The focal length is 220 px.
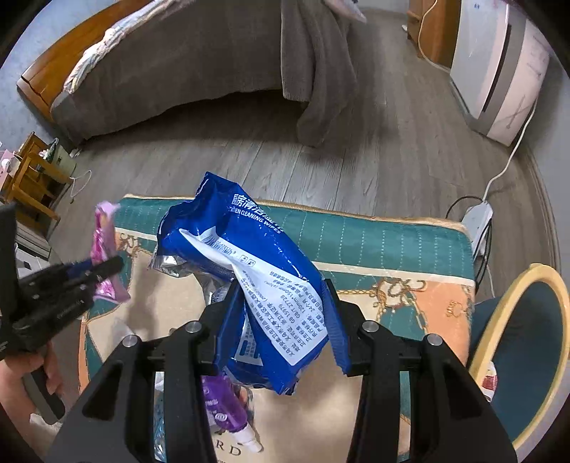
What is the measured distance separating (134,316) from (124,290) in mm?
54

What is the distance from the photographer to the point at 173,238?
0.438ft

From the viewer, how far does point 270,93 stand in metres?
0.719

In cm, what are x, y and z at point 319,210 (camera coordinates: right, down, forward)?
(3.9, -2.4, 22.9)

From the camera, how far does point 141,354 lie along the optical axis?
5.8 cm

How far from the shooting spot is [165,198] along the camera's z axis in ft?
0.926

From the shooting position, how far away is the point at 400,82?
65.5 centimetres

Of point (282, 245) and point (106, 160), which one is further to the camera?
point (106, 160)

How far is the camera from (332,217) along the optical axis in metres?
0.211

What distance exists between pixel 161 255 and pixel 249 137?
0.579 meters

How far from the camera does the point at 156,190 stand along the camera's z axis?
628 millimetres

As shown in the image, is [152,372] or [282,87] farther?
[282,87]

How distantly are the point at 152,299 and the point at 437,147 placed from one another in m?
0.766

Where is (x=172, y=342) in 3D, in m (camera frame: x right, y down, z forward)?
(-0.038, 0.038, 0.062)

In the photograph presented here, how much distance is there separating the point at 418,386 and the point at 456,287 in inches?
6.43

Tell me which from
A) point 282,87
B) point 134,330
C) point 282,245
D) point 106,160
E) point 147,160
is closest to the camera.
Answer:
point 282,245

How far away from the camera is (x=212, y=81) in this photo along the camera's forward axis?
0.489m
